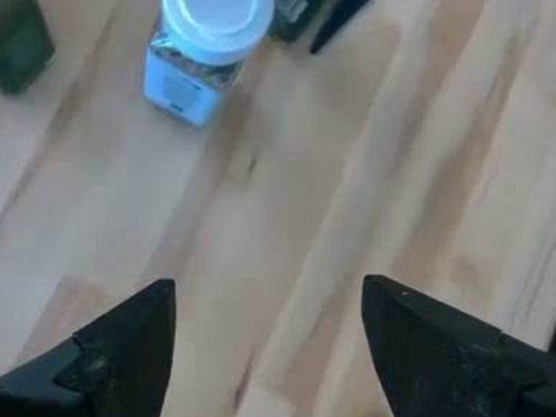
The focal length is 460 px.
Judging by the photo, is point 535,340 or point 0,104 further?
point 535,340

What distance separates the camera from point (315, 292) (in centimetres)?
29.9

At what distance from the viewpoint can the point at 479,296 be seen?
0.334 metres

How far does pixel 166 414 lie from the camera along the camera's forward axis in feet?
0.871

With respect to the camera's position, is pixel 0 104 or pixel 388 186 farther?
pixel 388 186

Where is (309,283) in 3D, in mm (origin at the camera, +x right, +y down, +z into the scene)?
(19, 48, 298)

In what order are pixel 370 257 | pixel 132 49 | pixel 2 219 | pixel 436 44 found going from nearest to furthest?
1. pixel 2 219
2. pixel 132 49
3. pixel 370 257
4. pixel 436 44

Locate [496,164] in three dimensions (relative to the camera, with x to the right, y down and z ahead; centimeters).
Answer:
(15.2, -3.0, 34.6)

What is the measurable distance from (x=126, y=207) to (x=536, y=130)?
295mm

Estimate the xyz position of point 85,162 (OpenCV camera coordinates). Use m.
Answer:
(-0.114, -0.027, 0.261)

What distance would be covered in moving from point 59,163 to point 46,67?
57mm

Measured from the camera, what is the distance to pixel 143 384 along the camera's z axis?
0.076 meters

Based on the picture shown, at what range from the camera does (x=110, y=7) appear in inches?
10.67

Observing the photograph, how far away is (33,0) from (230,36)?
0.098 m

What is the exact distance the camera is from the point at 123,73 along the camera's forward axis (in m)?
0.271

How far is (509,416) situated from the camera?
6.2cm

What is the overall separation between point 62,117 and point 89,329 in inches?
8.68

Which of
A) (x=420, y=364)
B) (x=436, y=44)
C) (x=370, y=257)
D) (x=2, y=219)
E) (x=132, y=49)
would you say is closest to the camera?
(x=420, y=364)

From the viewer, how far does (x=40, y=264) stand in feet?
0.819

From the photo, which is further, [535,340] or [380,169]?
[535,340]

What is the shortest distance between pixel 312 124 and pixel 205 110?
0.280 ft

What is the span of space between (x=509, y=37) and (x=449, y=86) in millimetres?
64

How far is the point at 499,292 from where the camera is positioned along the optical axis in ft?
1.114
